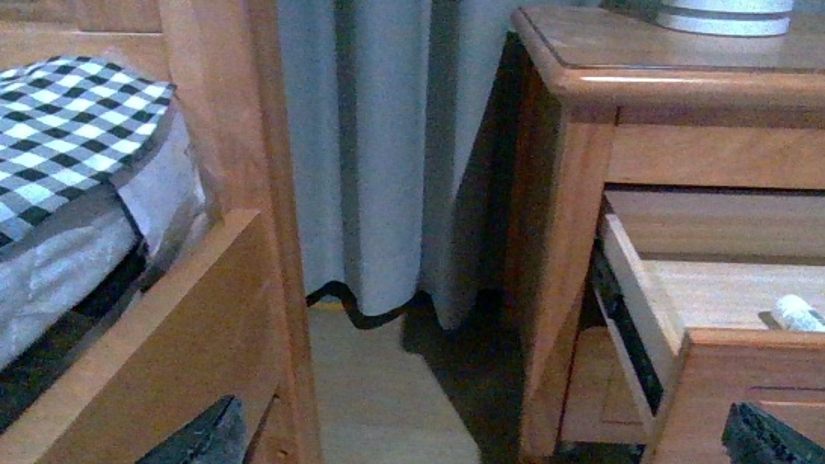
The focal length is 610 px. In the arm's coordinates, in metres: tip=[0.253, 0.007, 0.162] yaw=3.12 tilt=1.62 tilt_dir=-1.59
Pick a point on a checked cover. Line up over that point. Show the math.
Checked cover: at (52, 136)
Going straight down, the gripper lands: below the picture
Error right in the picture ≈ -0.199 m
Error up in the picture ≈ 0.226 m
Picture right, in the arm's axes = (cos(yaw), sin(yaw)) = (cos(3.12), sin(3.12)) = (-1.000, 0.022)
Picture up, in the arm's axes = (-sin(yaw), cos(yaw)) = (-0.022, -1.000)
Move = error right × picture right + error up × picture up = -0.199 × (-1.000, 0.022) + 0.226 × (-0.022, -1.000) = (0.194, -0.230) m
Goal = tip + move = (0.253, 0.007) + (0.194, -0.230) = (0.447, -0.223) m
Distance to move = √(0.194² + (-0.230)²) = 0.301 m
Lined up to begin with (within 0.02 m)? 0.301 ≥ 0.02, so no
